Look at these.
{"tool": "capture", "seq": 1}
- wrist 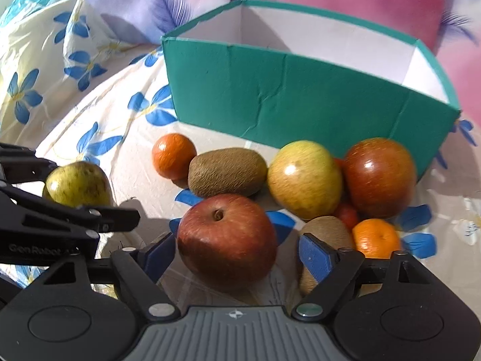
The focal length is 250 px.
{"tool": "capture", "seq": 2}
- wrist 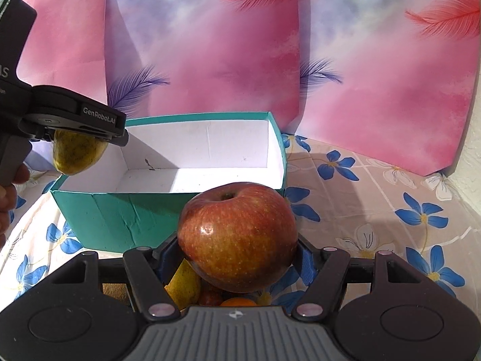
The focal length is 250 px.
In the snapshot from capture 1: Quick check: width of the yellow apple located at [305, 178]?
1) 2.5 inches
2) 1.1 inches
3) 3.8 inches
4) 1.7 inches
1)
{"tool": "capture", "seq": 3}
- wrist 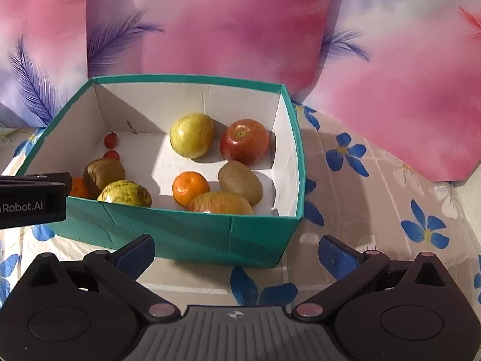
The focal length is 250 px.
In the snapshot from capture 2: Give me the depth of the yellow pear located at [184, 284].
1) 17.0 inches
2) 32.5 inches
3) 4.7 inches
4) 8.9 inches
4)
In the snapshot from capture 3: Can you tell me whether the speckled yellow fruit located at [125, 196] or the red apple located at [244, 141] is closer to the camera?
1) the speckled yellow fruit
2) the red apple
1)
